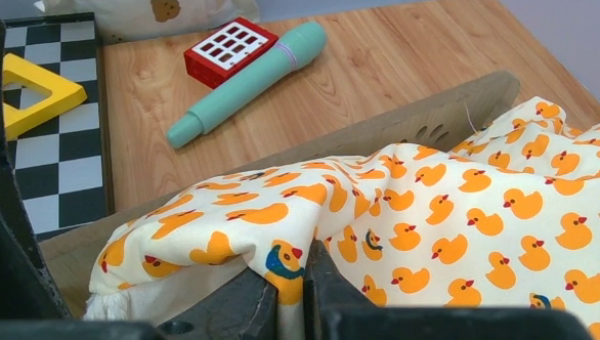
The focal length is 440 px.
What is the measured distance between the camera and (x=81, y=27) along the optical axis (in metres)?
0.520

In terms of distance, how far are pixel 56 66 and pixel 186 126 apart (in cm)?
15.9

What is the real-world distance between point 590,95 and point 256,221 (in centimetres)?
60.1

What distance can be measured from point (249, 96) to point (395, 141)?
0.227 metres

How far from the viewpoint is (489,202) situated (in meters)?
0.212

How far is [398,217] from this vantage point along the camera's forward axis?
0.699 ft

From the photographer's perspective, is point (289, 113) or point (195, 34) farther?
point (195, 34)

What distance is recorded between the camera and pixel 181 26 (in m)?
0.574

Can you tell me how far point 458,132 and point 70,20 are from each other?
45.2 centimetres

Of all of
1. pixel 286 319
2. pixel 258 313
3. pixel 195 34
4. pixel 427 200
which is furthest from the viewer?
pixel 195 34

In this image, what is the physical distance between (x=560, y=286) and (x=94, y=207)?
0.340m

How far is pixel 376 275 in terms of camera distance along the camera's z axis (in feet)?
0.641

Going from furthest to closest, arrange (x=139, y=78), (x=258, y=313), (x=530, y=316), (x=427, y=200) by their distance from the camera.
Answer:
1. (x=139, y=78)
2. (x=427, y=200)
3. (x=258, y=313)
4. (x=530, y=316)

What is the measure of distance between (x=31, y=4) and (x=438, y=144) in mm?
509

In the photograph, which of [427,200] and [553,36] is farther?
[553,36]

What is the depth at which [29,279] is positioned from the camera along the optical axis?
0.130 meters

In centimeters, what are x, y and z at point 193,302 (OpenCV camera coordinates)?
(-3.0, 3.8, 12.5)

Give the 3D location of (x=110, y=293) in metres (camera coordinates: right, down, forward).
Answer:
(-0.058, 0.038, 0.134)

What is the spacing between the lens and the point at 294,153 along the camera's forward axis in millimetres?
270

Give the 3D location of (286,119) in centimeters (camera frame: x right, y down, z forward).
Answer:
(-1.5, -5.6, 49.8)

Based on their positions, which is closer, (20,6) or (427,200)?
(427,200)

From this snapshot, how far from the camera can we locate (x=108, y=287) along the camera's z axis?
0.437ft

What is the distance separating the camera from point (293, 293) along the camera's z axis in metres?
0.104
